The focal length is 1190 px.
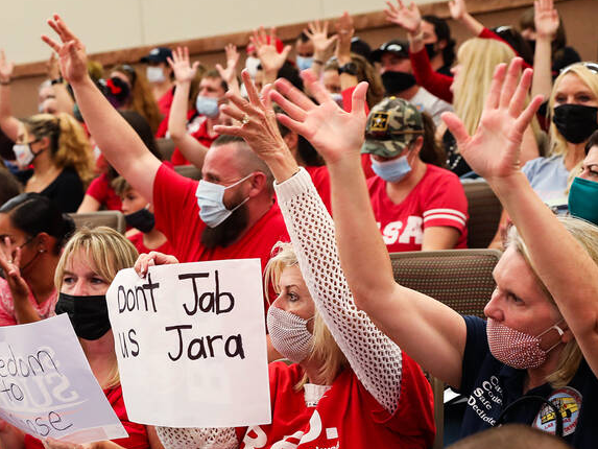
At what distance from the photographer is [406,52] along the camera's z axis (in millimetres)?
6364

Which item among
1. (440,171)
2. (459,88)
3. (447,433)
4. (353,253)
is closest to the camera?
(353,253)

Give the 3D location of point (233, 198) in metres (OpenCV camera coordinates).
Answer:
(-0.21, -0.08, 3.74)

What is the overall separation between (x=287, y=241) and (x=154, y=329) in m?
0.94

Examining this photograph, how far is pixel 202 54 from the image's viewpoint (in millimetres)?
8888

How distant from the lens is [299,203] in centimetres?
263

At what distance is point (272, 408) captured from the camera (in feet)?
8.97

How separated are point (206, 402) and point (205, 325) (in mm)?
167

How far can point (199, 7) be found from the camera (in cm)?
883

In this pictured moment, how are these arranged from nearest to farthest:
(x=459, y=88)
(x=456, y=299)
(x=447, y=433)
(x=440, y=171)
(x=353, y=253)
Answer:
1. (x=353, y=253)
2. (x=447, y=433)
3. (x=456, y=299)
4. (x=440, y=171)
5. (x=459, y=88)

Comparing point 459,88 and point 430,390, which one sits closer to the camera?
point 430,390

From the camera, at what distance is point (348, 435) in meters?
2.60

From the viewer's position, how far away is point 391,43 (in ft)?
20.5

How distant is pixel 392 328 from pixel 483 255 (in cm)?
139

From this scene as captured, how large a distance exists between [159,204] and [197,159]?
1706 mm

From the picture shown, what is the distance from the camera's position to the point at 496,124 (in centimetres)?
218

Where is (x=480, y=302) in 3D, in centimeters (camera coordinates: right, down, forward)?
(54, 23, 366)

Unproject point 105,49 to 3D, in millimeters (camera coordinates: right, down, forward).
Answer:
(-1499, -1362, 9151)

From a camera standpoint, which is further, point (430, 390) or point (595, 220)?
point (595, 220)

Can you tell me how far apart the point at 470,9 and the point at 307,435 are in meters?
5.69

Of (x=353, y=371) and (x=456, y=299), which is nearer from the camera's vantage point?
(x=353, y=371)

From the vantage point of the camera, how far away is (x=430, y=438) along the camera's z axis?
2678 millimetres

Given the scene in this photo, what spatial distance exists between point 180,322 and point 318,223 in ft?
1.24
